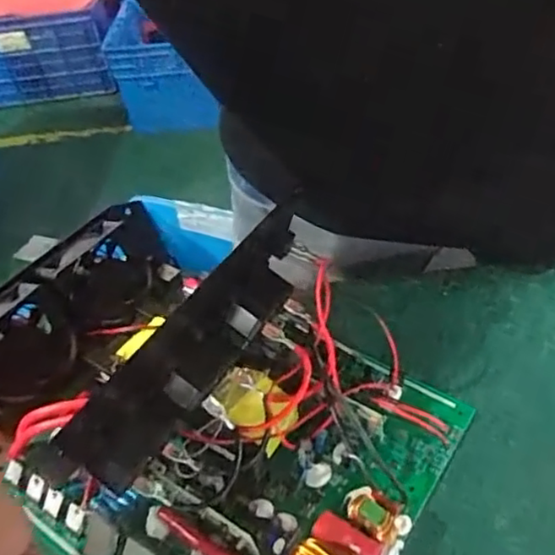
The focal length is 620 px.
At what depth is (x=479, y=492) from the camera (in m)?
0.332

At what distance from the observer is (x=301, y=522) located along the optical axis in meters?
0.332

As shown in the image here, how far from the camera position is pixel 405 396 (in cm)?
37.4

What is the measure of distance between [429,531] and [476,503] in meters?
0.030

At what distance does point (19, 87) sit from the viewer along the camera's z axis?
2.214 m

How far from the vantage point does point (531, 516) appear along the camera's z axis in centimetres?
31.7

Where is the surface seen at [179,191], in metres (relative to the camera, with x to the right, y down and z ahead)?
(-0.326, -0.295, 2.119)

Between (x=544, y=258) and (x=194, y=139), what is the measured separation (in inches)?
70.03

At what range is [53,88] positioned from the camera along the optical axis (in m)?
2.289

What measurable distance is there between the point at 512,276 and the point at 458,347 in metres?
0.076

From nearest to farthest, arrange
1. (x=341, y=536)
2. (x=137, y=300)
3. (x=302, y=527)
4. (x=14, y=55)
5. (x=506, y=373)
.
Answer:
(x=341, y=536) → (x=302, y=527) → (x=506, y=373) → (x=137, y=300) → (x=14, y=55)

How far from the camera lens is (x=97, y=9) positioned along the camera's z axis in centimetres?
211.2

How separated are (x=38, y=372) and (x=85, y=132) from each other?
193.0cm

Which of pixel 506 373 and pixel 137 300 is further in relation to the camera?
pixel 137 300

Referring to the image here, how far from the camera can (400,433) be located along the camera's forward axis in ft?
1.172

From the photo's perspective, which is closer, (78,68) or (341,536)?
(341,536)

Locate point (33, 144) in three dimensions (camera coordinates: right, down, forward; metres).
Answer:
(-0.837, -0.467, 2.203)

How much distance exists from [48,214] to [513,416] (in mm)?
1967

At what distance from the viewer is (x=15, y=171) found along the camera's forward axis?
2175 mm

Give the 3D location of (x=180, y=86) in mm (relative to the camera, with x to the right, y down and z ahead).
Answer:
(-323, -646, 2089)

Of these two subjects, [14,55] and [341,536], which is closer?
[341,536]

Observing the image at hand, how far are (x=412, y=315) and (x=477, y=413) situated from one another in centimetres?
8.7

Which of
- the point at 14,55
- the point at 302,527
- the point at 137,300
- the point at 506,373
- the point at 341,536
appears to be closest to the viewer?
the point at 341,536
